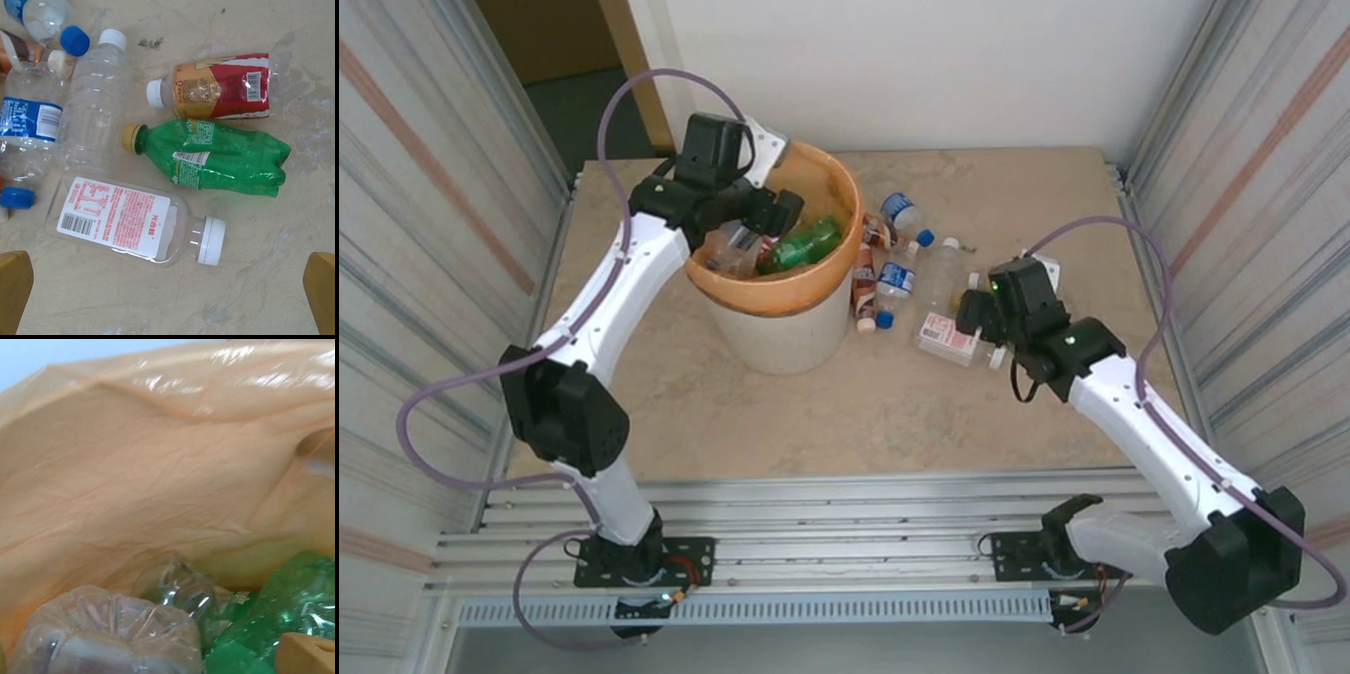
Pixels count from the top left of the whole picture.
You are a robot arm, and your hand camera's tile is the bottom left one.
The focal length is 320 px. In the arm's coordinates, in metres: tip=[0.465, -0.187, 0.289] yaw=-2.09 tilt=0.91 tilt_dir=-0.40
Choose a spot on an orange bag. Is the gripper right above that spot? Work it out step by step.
Orange bag: pixel (123, 478)
Spot straight below the gripper: (138, 649)
Error right in the picture ≈ -0.008 m
Error up in the picture ≈ 0.068 m
Picture right, in the arm's axes = (cos(yaw), sin(yaw)) = (cos(-2.09), sin(-2.09)) = (-0.496, -0.868)
Picture up, in the arm's axes = (-sin(yaw), cos(yaw)) = (0.868, -0.496)
Move = error right × picture right + error up × picture up = -0.008 × (-0.496, -0.868) + 0.068 × (0.868, -0.496) = (0.063, -0.027) m
Goal = tip + move = (0.465, -0.187) + (0.063, -0.027) = (0.528, -0.214) m
Length of the move = √(0.063² + (-0.027)²) = 0.069 m
Lined up (within 0.02 m)? 0.069 ≥ 0.02, so no
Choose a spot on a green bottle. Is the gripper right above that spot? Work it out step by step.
Green bottle: pixel (302, 601)
Spot straight below the gripper: (138, 649)
Error right in the picture ≈ 0.069 m
Error up in the picture ≈ 0.027 m
Picture right, in the arm's axes = (cos(yaw), sin(yaw)) = (cos(-2.09), sin(-2.09)) = (-0.496, -0.868)
Picture up, in the arm's axes = (-sin(yaw), cos(yaw)) = (0.868, -0.496)
Move = error right × picture right + error up × picture up = 0.069 × (-0.496, -0.868) + 0.027 × (0.868, -0.496) = (-0.011, -0.073) m
Goal = tip + move = (0.465, -0.187) + (-0.011, -0.073) = (0.454, -0.260) m
Length of the move = √((-0.011)² + (-0.073)²) = 0.074 m
Lined up (within 0.02 m)? 0.074 ≥ 0.02, so no
